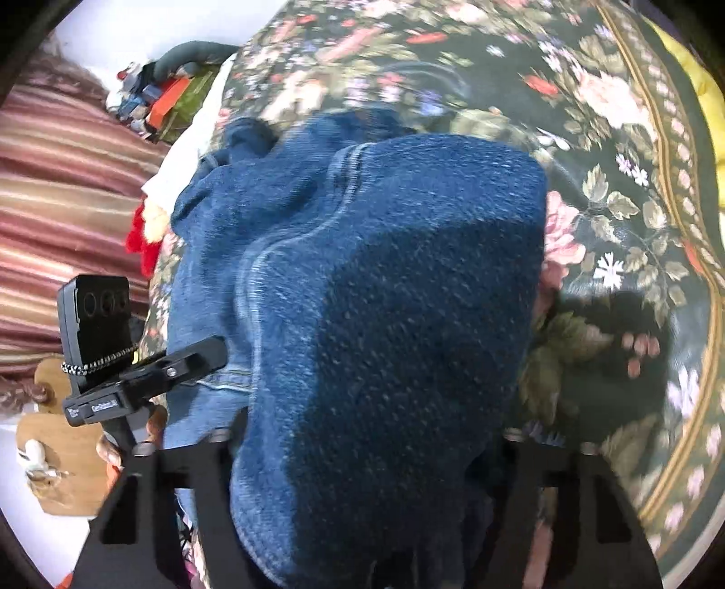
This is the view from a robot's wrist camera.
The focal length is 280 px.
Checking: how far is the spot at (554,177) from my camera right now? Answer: approx. 0.093 m
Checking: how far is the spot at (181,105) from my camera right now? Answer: approx. 0.901 m
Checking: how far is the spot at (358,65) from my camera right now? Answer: approx. 0.137 m
